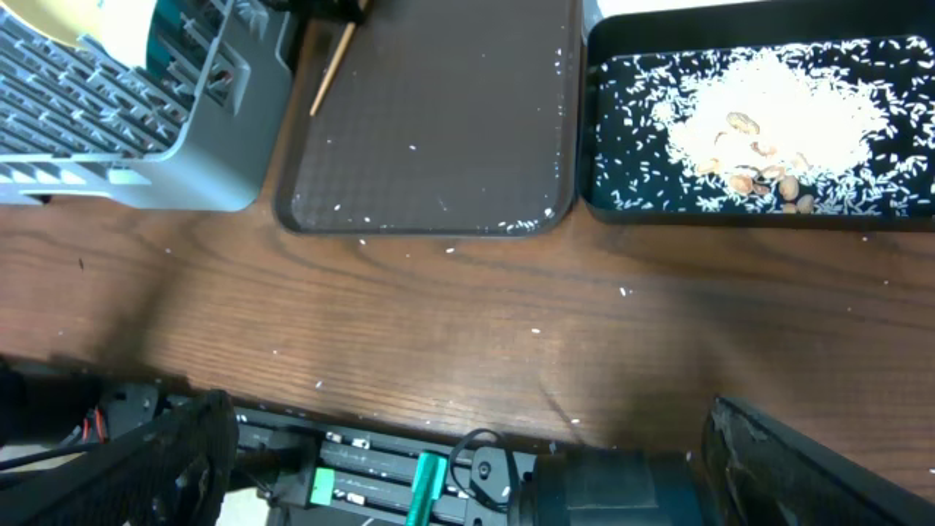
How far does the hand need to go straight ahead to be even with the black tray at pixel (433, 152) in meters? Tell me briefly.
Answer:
Close to 0.386 m.
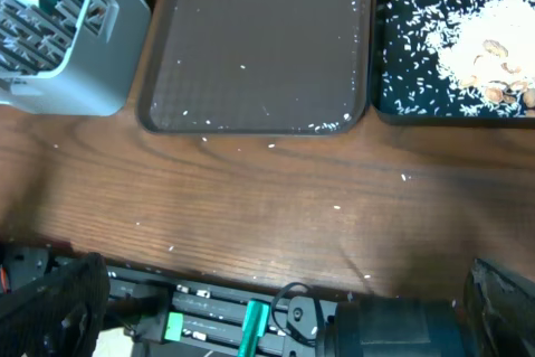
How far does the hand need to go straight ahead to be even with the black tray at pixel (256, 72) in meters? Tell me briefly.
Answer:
Close to 0.385 m.
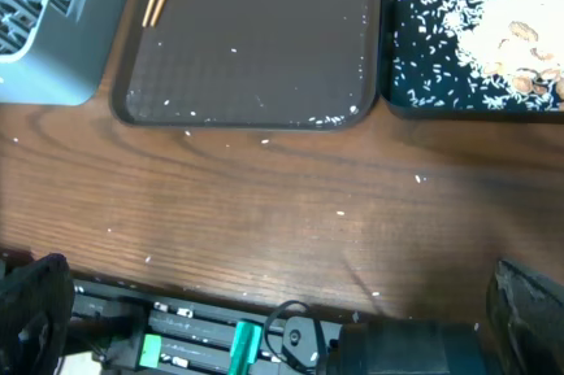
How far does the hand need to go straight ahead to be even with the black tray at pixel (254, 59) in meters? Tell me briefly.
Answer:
Close to 0.381 m.
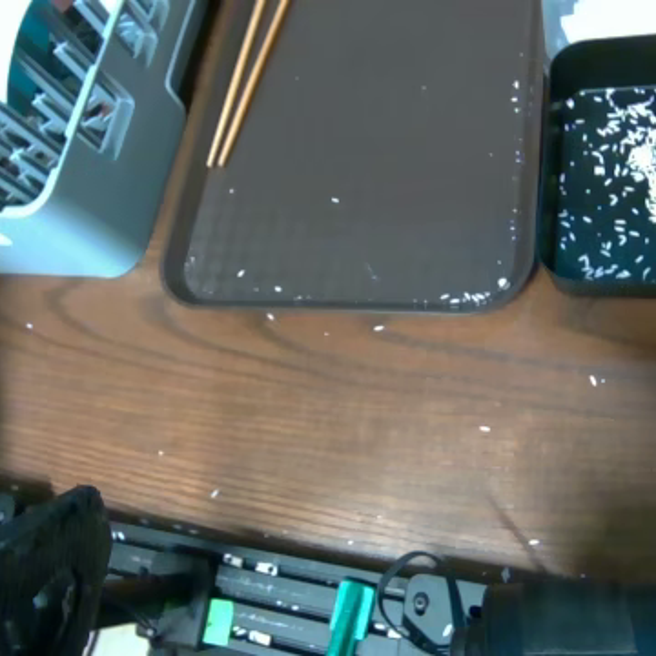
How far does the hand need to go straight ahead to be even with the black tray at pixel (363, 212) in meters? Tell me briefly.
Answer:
Close to 0.381 m.
